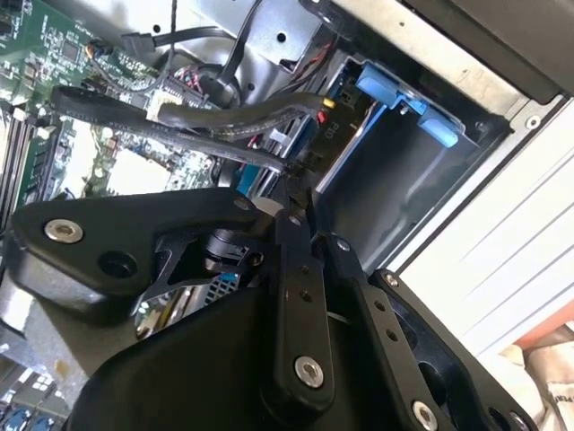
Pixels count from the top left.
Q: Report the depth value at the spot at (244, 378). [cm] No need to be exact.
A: Around 7 cm.
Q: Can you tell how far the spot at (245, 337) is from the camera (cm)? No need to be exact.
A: About 7 cm.
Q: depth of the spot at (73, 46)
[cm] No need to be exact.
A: Depth: 27 cm.
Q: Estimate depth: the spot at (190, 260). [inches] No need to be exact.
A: The spot at (190, 260) sits about 4 in away.
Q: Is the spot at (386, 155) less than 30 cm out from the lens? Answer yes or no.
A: Yes
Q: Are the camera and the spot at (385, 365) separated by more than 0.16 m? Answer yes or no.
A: No
